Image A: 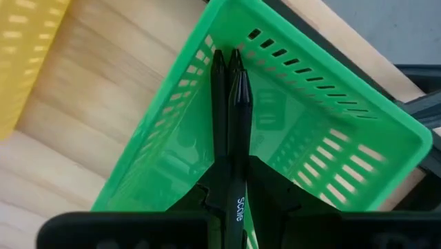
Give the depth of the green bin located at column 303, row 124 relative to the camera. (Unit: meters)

0.154

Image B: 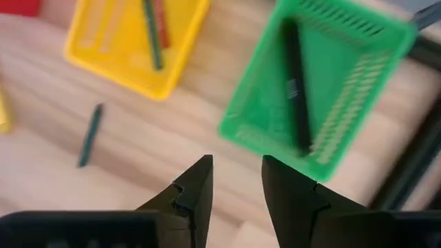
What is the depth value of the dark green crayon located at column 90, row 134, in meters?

0.287

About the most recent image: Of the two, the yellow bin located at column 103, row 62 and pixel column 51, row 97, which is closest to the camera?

yellow bin located at column 103, row 62

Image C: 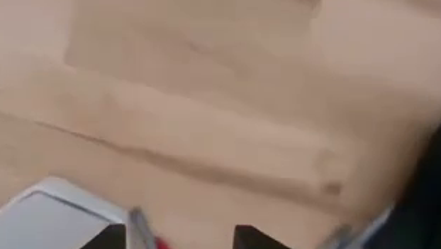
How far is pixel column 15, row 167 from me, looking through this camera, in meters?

0.330

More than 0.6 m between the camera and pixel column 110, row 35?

Nope.

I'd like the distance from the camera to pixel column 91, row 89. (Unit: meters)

0.316

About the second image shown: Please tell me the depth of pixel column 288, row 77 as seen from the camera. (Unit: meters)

0.244

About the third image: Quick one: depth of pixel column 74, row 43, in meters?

0.306

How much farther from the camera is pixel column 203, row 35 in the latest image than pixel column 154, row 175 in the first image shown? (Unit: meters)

0.154

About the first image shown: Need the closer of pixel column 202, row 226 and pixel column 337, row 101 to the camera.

pixel column 202, row 226

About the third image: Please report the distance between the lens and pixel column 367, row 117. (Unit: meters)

0.328

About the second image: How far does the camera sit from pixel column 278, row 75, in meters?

0.250

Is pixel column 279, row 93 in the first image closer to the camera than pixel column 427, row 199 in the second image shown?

Yep.

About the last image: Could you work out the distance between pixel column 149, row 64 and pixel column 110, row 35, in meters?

0.033

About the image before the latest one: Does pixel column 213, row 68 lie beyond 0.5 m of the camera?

Nope.

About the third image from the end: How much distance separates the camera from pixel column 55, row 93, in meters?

0.140

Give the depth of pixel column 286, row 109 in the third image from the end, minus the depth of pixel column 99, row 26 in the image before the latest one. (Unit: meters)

-0.088

